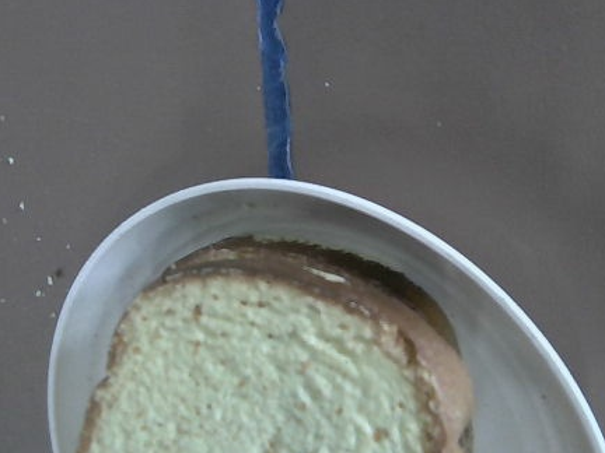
<question>Who is nearer to the camera, pixel [242, 408] or pixel [328, 146]?</question>
<answer>pixel [242, 408]</answer>
<question>Who is nearer to the camera, pixel [168, 14] or pixel [291, 292]?</question>
<answer>pixel [291, 292]</answer>
<question>How far would I have to move to get from pixel [168, 14] to pixel [430, 91] in a straight line (cm)? Just the number.</question>
<answer>9.8</answer>
<question>How far off is pixel [430, 91] from whoever took this picture (cm)? Just the number.</question>
<answer>18.8</answer>
<question>Say the depth of pixel [156, 355]. Measure in cm. Just the number.</question>
<answer>18.8</answer>
<question>camera to pixel [404, 181] distance pls
Measure in cm. Just the number.</question>
<answer>19.8</answer>
